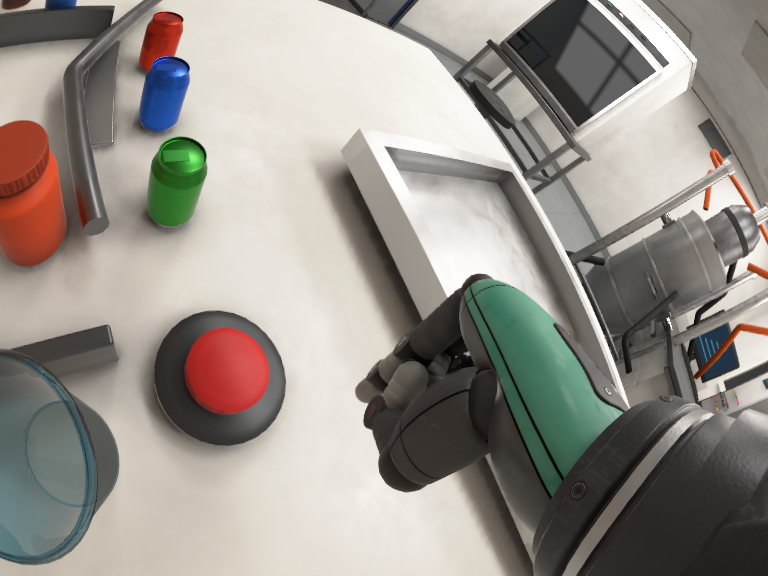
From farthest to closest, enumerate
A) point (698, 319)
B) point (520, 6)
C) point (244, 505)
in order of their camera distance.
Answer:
point (520, 6) > point (698, 319) > point (244, 505)

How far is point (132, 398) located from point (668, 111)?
6.971m

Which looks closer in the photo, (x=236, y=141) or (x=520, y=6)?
(x=236, y=141)

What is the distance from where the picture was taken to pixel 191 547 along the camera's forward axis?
0.189 metres

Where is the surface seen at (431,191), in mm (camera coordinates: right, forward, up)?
(82, 576, 168)

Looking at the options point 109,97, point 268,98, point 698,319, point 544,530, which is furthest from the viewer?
point 698,319

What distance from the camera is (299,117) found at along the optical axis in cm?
48.7

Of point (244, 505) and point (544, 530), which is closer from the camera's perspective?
point (544, 530)

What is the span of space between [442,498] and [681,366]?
3000 millimetres

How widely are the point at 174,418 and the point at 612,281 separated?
3066 millimetres

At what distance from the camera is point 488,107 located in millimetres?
2019

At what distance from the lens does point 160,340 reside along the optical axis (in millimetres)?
251

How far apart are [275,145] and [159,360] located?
32.8 cm

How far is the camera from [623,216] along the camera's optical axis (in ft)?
16.252

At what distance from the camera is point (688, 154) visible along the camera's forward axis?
3830 millimetres

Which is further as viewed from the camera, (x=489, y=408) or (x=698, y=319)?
(x=698, y=319)

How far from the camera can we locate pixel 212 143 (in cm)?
36.6

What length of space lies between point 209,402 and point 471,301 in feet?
0.646

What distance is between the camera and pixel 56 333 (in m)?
0.190

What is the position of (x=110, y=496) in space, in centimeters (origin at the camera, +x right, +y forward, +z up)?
(-21.0, 16.9, -16.0)

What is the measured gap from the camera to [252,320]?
0.315 metres

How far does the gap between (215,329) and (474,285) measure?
20.0cm

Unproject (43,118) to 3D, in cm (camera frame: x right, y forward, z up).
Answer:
(-39.6, 22.0, 19.7)
